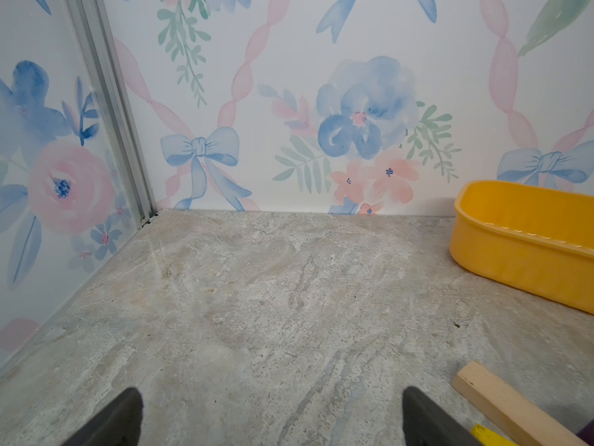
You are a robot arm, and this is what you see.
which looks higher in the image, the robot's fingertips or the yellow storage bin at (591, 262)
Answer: The yellow storage bin at (591, 262) is higher in the image.
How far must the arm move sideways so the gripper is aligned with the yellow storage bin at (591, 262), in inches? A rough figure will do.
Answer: 11 inches right.
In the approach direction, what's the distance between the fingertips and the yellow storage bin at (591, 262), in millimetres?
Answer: Close to 148 millimetres.
